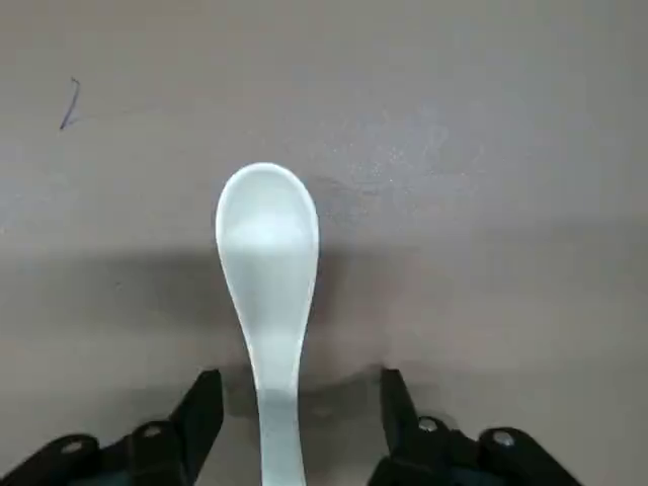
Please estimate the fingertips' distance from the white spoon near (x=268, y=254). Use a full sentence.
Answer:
The white spoon near (x=268, y=254) lies roughly 5.4 cm from the fingertips.
